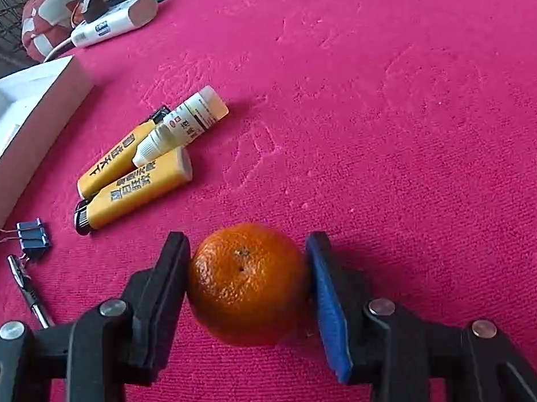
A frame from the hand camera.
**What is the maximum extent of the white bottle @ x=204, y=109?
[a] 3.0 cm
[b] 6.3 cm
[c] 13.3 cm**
[b]

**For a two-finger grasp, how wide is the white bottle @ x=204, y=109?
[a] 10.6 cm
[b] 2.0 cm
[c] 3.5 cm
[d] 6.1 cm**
[b]

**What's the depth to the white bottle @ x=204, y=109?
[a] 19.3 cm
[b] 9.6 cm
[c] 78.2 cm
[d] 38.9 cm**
[a]

